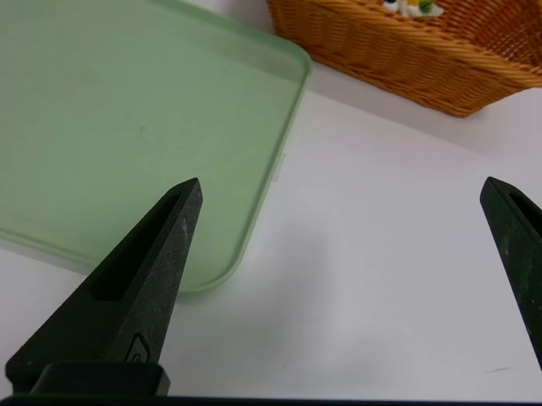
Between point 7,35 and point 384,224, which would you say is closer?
point 384,224

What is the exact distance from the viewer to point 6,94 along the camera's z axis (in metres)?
0.289

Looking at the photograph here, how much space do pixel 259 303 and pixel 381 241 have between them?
106 mm

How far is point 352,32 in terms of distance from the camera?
0.316 metres

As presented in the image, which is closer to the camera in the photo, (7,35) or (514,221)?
(514,221)

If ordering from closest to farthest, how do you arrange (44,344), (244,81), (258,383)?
(44,344)
(258,383)
(244,81)

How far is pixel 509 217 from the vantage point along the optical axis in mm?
96

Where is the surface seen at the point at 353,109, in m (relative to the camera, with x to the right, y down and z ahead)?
(0.080, -0.091, 0.348)

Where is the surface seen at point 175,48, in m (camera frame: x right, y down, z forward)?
(-0.086, -0.142, 0.346)

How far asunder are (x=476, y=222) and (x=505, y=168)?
84 mm

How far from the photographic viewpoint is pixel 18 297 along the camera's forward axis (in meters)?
0.223

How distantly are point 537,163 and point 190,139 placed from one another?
0.343 meters

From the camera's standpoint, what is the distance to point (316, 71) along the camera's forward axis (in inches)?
14.48

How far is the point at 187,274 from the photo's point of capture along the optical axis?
24.1 cm

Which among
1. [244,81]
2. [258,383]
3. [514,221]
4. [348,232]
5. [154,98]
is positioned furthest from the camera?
[244,81]

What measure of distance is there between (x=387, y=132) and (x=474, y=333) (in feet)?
0.618

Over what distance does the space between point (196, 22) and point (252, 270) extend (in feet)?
0.854

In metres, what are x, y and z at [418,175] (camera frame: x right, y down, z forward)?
(0.132, -0.025, 0.318)

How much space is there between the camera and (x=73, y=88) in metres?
0.303

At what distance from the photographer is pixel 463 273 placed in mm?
274

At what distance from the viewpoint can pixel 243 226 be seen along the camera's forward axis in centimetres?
26.4

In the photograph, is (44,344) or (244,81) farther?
(244,81)

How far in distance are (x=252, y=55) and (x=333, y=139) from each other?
119mm
